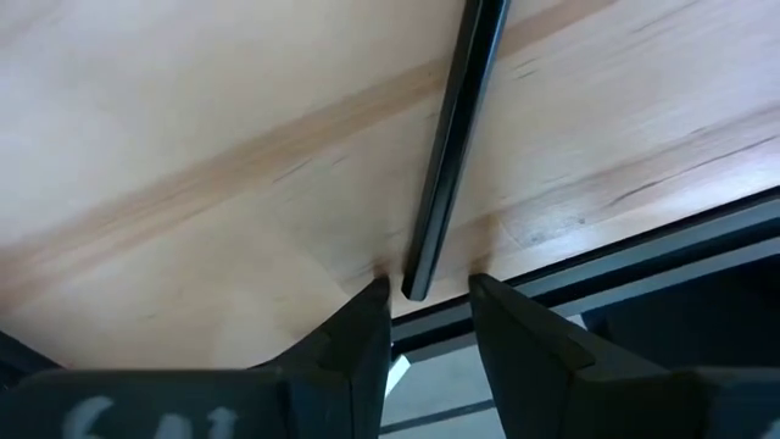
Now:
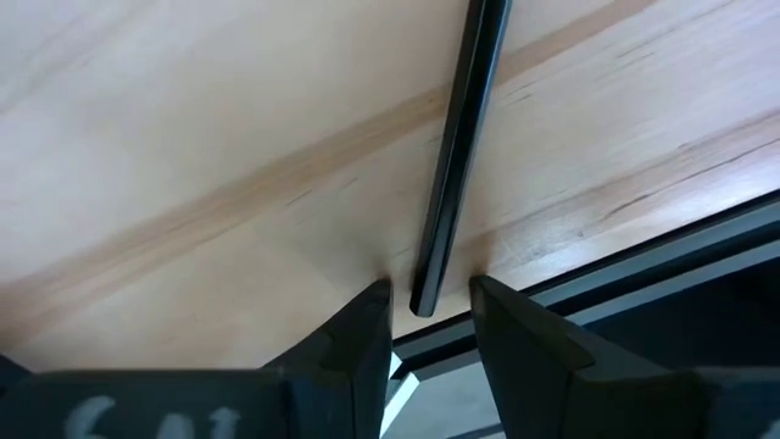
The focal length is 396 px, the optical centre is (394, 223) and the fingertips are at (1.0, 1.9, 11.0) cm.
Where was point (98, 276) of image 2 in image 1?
[80, 243]
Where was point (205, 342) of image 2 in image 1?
[196, 318]
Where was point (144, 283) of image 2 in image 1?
[130, 257]
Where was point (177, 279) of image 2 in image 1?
[163, 250]
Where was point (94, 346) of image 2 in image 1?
[82, 319]
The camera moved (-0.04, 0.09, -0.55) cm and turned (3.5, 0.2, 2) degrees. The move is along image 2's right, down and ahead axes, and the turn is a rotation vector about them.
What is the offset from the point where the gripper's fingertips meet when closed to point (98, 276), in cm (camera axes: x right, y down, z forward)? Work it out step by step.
In image 1: (80, 243)
Lens distortion: small
Corrected for the turn = (80, 243) rotated by (-3.5, -0.2, -2) degrees = (77, 279)
Disparity in x = 77 - 98 = -21 px
Pixels from centre = 77 - 394 = -317 px
Depth = (focal length * move right - pixels from centre * move ahead) / disparity = (396 * (-0.04) - (-317) * (-0.55)) / (-21) = (-15.84 - 174.35) / (-21) = -190.19 / (-21) = 9.1 cm
Right of the camera = (x - centre x) * depth / focal length = (98 - 394) * 9.1 / 396 = -6.8 cm
Down from the camera = (y - centre y) * depth / focal length = (276 - 223) * 9.1 / 396 = 1.2 cm
Offset = (right, down, depth) - fingertips = (-6.8, 1.2, 9.1) - (1.0, 1.9, 11.0) = (-7.8, -0.7, -1.9) cm
Would closing now pinch that exact spot? no
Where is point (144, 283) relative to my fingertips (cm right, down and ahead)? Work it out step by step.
In image 1: (130, 257)
Lens distortion: small
Corrected for the turn = (130, 257) rotated by (-3.5, -0.2, -2) degrees = (128, 291)
Disparity in x = 128 - 144 = -16 px
Pixels from centre = 128 - 394 = -266 px
Depth = (focal length * move right - pixels from centre * move ahead) / disparity = (396 * (-0.04) - (-266) * (-0.55)) / (-16) = (-15.84 - 146.3) / (-16) = -162.14 / (-16) = 10.1 cm
Right of the camera = (x - centre x) * depth / focal length = (144 - 394) * 10.1 / 396 = -6.4 cm
Down from the camera = (y - centre y) * depth / focal length = (283 - 223) * 10.1 / 396 = 1.5 cm
Offset = (right, down, depth) - fingertips = (-6.4, 1.5, 10.1) - (1.0, 1.9, 11.0) = (-7.4, -0.4, -0.9) cm
Would closing now pinch that exact spot? no
